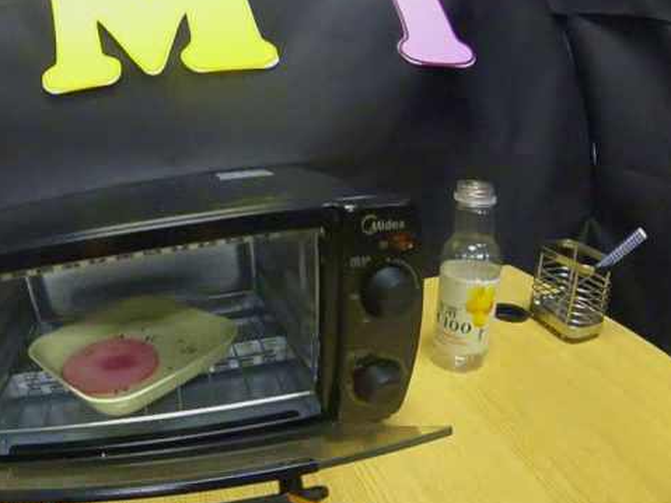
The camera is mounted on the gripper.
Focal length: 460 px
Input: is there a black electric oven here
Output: yes
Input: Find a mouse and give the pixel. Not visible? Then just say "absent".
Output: absent
